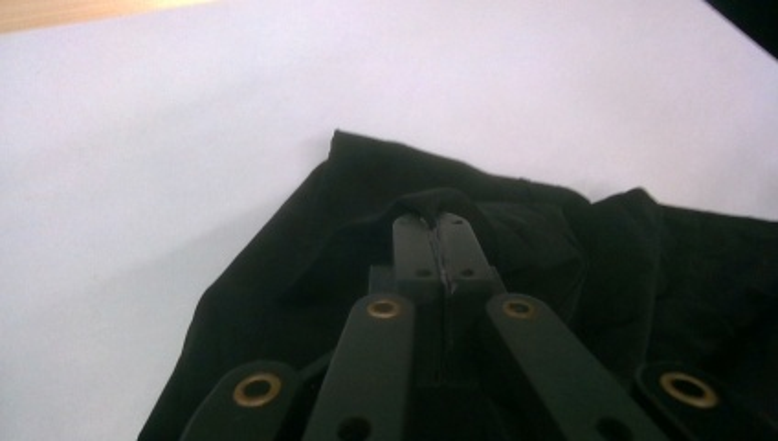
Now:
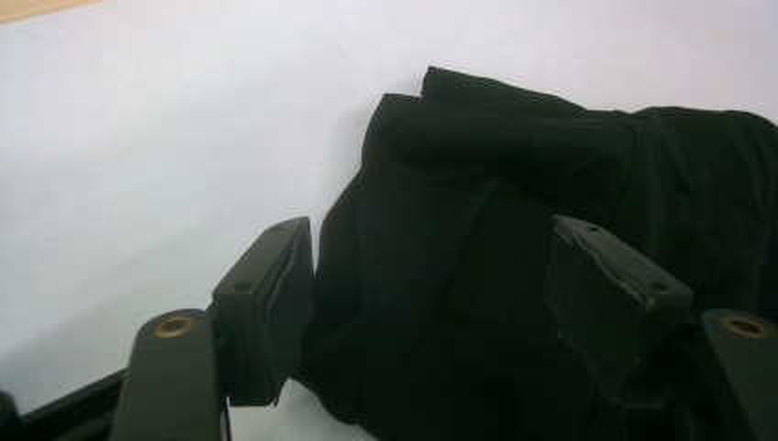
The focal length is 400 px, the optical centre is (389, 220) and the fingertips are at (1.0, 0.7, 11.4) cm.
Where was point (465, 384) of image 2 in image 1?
out of view
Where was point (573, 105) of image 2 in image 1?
[477, 171]
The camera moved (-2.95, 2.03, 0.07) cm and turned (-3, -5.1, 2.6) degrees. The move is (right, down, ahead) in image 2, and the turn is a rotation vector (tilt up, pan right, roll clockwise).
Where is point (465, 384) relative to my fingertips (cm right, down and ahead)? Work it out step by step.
Same point in image 1: out of view, so can't triangulate
Depth by eye ≈ 13.0 cm
Right of the camera = (x - centre x) * depth / focal length = (465 - 389) * 13.0 / 400 = 2.5 cm
Down from the camera = (y - centre y) * depth / focal length = (384 - 220) * 13.0 / 400 = 5.3 cm
From the fingertips = (right, down, depth) - fingertips = (2.5, 5.3, 13.0) - (1.0, 0.7, 11.4) = (1.5, 4.6, 1.6) cm
Between the fingers? no
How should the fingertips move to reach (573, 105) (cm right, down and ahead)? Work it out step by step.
Same point in image 1: (477, 171)
Lens distortion: small
With the camera's turn undone = (477, 171) rotated by (3, 5.1, -2.6) degrees = (513, 143)
Shift in x = 513 - 573 = -60 px
Pixels from centre = 513 - 389 = 124 px
Depth = (focal length * move right - pixels from centre * move ahead) / shift = (400 * (-2.95) - 124 * 0.07) / (-60) = (-1180 - 8.68) / (-60) = -1188.68 / (-60) = 19.8 cm
Right of the camera = (x - centre x) * depth / focal length = (573 - 389) * 19.8 / 400 = 9.1 cm
Down from the camera = (y - centre y) * depth / focal length = (105 - 220) * 19.8 / 400 = -5.7 cm
From the fingertips = (right, down, depth) - fingertips = (9.1, -5.7, 19.8) - (1.0, 0.7, 11.4) = (8.1, -6.4, 8.4) cm
Between the fingers? no
